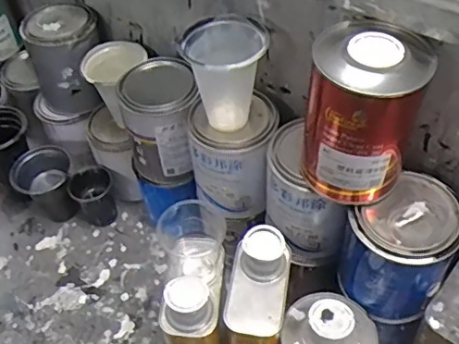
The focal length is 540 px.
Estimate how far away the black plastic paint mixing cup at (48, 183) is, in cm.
84.2
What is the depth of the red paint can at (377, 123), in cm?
50.1
